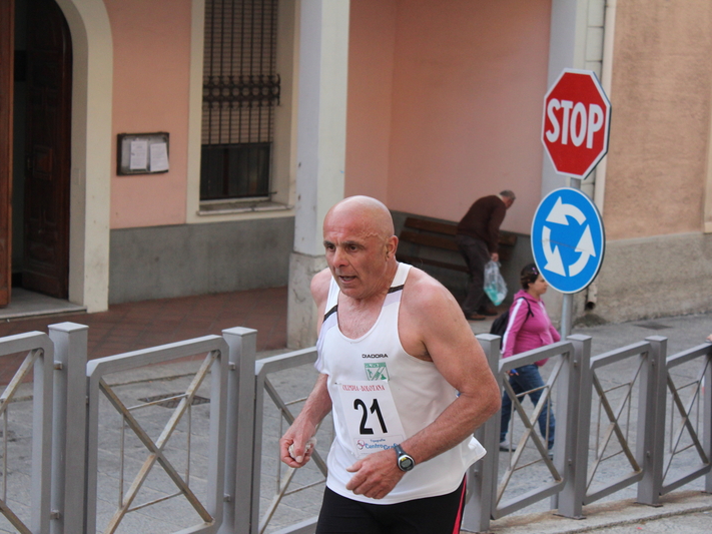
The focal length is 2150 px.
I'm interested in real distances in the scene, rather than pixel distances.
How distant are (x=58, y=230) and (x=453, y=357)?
1477cm

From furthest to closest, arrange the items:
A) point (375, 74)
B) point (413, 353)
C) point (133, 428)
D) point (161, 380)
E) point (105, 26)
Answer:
point (375, 74), point (105, 26), point (161, 380), point (133, 428), point (413, 353)

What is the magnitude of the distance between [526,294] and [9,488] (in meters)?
6.90

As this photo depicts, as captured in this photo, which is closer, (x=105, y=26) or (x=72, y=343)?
(x=72, y=343)

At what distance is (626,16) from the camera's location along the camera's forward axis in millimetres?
22025

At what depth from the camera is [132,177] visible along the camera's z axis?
21.1 meters

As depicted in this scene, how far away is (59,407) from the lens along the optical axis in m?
7.07

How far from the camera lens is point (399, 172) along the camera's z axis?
86.0ft

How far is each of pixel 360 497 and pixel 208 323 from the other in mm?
13603

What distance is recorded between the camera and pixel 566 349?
10712mm

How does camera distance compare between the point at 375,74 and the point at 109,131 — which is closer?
the point at 109,131

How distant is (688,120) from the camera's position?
23.6 meters

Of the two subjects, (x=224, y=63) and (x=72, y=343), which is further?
(x=224, y=63)

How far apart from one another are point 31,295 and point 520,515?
1054cm

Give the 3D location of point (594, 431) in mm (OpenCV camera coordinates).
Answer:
(1777, 1225, 15990)

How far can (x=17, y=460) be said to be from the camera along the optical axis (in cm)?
751

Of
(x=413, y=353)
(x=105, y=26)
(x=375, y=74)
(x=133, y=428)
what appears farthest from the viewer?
(x=375, y=74)

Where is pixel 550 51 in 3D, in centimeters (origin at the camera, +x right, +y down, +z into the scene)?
(200, -221, 2204)

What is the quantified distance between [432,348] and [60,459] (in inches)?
62.7

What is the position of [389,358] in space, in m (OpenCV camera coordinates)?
(0.10, 0.27, 6.25)

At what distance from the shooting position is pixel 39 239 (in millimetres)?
21132

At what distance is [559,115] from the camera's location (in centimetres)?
1317

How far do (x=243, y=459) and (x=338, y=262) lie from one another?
229 cm
